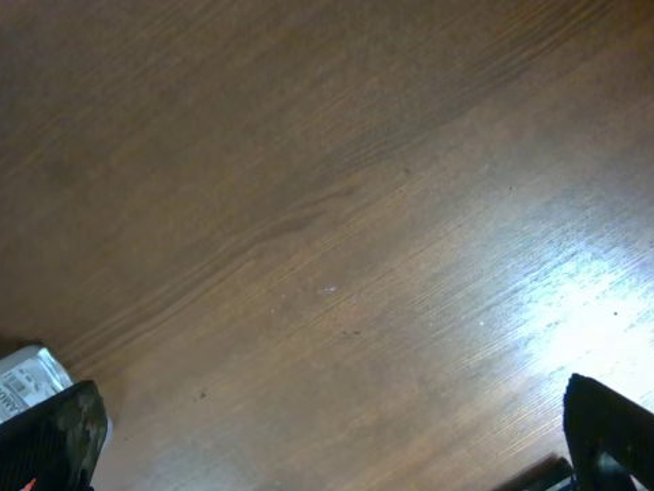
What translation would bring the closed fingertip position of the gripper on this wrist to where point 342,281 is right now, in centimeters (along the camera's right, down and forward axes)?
(1.6, -0.3, 29.1)

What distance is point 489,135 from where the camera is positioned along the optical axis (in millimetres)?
366

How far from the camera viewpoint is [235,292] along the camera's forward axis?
386 millimetres

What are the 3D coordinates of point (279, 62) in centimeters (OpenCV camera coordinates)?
(-3.8, -14.8, 35.5)

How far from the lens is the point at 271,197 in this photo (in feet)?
1.22

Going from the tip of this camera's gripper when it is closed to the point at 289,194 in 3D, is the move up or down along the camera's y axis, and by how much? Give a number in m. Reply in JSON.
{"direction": "up", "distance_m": 0.078}

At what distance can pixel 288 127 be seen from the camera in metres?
0.36

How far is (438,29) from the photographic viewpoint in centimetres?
35.2

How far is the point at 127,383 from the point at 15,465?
1.238 feet

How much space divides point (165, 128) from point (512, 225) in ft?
0.99

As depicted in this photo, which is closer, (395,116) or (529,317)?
(395,116)

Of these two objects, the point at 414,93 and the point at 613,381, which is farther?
the point at 613,381

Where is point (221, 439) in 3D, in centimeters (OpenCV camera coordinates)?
(-9.9, 18.2, 41.0)

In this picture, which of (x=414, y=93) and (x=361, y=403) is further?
(x=361, y=403)

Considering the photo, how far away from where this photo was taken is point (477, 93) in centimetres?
36.0

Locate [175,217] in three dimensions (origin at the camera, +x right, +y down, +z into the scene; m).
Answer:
(-0.130, -0.024, 0.375)

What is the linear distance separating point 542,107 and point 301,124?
0.648 feet

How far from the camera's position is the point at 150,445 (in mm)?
411

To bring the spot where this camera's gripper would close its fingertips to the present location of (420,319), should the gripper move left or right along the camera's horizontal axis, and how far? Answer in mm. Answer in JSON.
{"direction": "right", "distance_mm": 84}

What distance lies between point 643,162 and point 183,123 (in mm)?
384

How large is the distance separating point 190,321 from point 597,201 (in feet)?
1.20

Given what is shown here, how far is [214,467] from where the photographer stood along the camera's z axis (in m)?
0.41

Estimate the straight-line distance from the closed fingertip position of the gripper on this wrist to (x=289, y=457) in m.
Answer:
0.36

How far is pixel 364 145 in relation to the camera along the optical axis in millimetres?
366

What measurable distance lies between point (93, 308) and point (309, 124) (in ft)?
0.82
